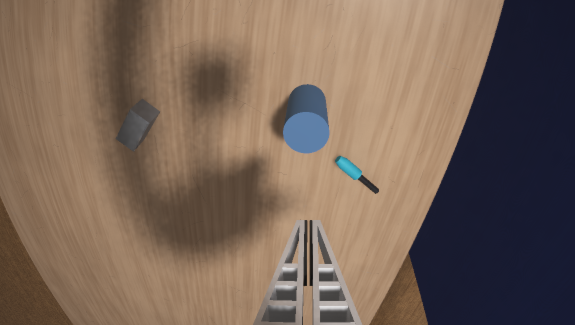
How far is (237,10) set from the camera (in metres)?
0.244

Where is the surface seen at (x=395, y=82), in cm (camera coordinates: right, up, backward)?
(9.3, 7.0, -26.6)

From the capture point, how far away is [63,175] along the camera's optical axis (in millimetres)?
343

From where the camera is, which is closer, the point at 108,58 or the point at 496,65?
the point at 108,58

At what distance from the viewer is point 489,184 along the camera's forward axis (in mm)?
719

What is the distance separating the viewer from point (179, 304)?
18.27 inches

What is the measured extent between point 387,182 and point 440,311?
0.764 meters

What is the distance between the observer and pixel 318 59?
10.30 inches

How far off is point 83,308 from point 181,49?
0.558 m

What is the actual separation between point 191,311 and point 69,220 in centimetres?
23.7

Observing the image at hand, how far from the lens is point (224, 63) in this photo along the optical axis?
26.8 cm

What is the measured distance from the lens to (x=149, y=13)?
24.5cm

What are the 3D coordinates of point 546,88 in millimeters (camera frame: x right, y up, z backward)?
(544, 169, -526)

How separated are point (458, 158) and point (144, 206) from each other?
0.882 m

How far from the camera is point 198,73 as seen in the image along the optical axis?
274mm
